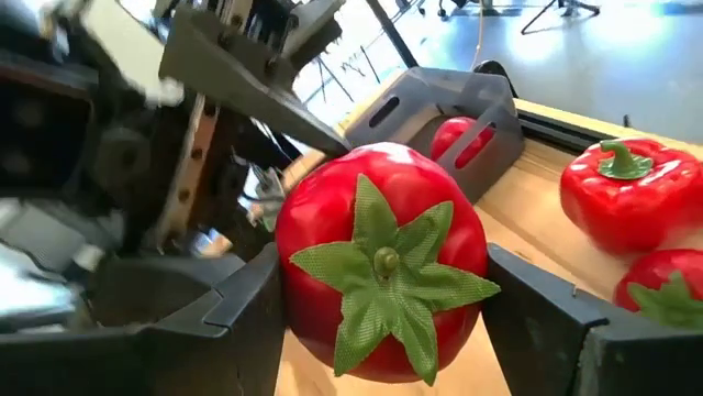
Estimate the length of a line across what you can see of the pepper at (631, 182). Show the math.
True span ~ 7.8 cm
Edge pixels: (631, 139), (631, 252)
Span in pixels = 252 - 139 = 113 px
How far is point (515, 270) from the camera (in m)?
0.09
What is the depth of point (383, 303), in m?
0.09
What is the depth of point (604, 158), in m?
0.25
